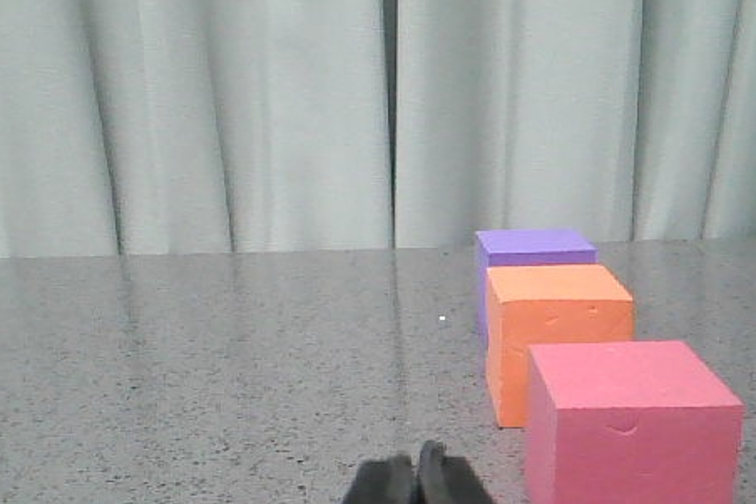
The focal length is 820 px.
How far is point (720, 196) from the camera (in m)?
0.720
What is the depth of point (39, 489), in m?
0.337
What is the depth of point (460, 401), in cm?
41.0
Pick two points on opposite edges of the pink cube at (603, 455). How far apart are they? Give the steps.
True size ≈ 7.6 cm
Endpoints: (526, 455), (736, 455)
Size in pixels = 736 - 526 = 210 px
